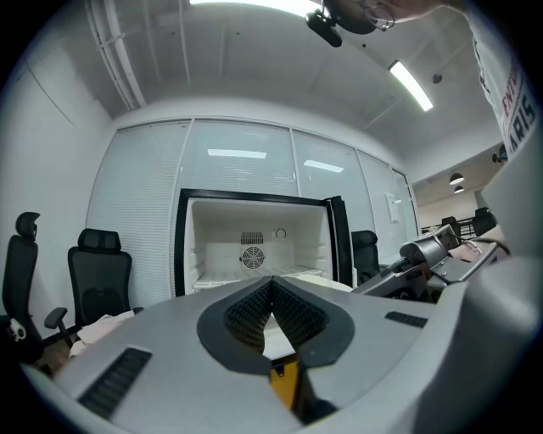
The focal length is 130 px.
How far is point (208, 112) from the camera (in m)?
1.068
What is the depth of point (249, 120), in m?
1.158
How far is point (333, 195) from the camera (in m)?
1.229
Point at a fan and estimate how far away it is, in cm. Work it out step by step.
Location: (251, 256)
Endpoints: (245, 250), (261, 266)
Span in pixels = √((261 - 245)² + (266 - 250)²) = 23 px
Real span ≈ 8.1 cm
Distance = focal length × real span / span in pixels = 130 × 8.1 / 23 = 45.8 cm
